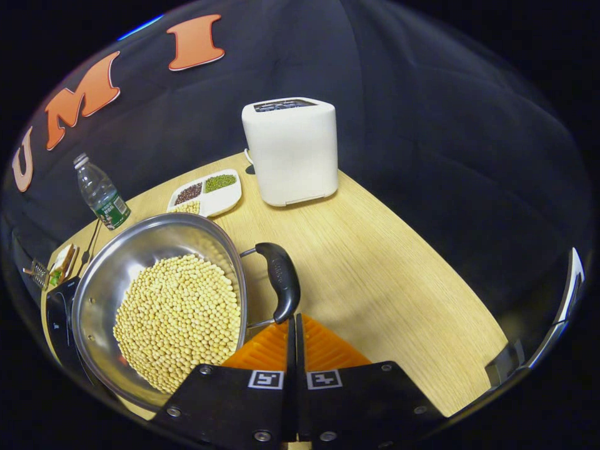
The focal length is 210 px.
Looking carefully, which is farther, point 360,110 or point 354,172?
point 354,172

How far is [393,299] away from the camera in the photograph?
0.177 metres

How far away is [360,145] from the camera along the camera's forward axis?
0.728 metres

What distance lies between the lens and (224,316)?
175 millimetres

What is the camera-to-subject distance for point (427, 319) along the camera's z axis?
0.152 m

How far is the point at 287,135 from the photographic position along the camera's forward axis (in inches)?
8.55

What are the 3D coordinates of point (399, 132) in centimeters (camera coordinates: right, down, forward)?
(33.6, -35.6, 55.0)

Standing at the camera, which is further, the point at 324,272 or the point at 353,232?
the point at 353,232

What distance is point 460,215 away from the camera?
0.498 meters

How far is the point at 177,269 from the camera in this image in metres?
0.226

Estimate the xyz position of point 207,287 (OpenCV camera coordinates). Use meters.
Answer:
(-0.107, 0.083, 0.205)

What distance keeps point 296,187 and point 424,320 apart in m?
0.242

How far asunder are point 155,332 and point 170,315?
0.036 m

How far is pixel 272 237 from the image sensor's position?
0.261m

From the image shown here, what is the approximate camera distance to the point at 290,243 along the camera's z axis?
250 millimetres

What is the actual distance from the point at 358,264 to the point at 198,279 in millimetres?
192

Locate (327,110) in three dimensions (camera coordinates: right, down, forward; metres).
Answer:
(0.035, -0.160, 0.208)

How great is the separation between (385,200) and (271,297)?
69.9cm

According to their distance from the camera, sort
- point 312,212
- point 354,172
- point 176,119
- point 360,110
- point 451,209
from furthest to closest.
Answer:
point 354,172, point 360,110, point 451,209, point 176,119, point 312,212

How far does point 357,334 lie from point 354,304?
35 mm

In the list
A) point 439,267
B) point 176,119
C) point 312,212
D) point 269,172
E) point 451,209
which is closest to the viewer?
point 439,267

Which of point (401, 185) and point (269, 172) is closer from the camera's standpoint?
point (269, 172)

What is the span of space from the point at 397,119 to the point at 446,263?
0.581 m
